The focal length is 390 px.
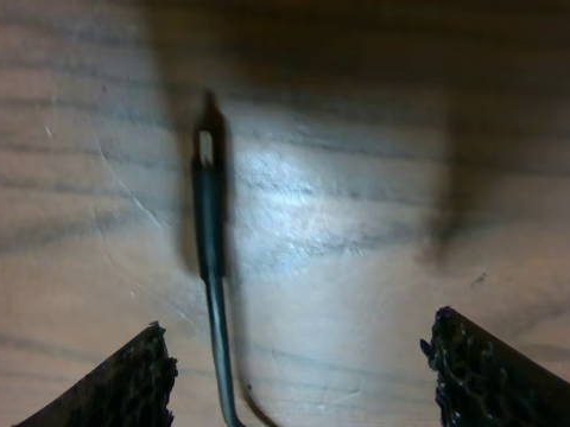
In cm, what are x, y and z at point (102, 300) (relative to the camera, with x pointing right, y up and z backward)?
(-5.6, -2.7, -11.8)

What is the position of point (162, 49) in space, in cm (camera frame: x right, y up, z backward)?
(-2.4, 3.2, -7.5)

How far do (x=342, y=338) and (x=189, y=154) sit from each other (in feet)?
0.250

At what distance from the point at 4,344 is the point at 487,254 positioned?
0.158 meters

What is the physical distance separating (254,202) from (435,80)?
48 millimetres

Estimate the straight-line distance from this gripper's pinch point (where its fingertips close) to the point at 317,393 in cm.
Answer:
5.9

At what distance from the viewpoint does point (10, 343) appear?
0.132m

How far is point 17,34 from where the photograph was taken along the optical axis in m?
0.074

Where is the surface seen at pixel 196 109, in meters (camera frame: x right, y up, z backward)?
(-0.019, 0.022, -0.082)

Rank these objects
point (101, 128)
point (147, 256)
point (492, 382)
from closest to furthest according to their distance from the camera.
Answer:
point (492, 382), point (101, 128), point (147, 256)

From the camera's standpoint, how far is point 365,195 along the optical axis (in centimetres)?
9.3

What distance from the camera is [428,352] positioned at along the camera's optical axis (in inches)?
5.02

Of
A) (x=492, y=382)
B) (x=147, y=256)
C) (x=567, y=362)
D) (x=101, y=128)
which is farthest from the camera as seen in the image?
(x=567, y=362)

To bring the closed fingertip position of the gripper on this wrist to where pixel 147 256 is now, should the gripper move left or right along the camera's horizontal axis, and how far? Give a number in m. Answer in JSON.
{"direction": "left", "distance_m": 0.038}

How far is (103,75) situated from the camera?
7.8 centimetres

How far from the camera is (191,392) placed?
146 millimetres

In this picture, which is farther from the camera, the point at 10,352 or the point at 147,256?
the point at 10,352

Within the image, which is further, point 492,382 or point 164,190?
point 164,190

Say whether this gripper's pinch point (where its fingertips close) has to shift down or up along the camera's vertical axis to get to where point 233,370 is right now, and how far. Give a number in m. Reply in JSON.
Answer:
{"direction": "down", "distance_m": 0.021}

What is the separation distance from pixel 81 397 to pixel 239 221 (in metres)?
0.050

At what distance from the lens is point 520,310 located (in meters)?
0.114

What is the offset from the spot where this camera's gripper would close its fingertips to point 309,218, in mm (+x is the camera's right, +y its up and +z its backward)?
(6, 33, -2)

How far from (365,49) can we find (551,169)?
5.2 centimetres

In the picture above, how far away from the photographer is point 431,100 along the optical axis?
3.11 inches

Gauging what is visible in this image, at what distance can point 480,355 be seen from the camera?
67 mm

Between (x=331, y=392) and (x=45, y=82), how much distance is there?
13.1 centimetres
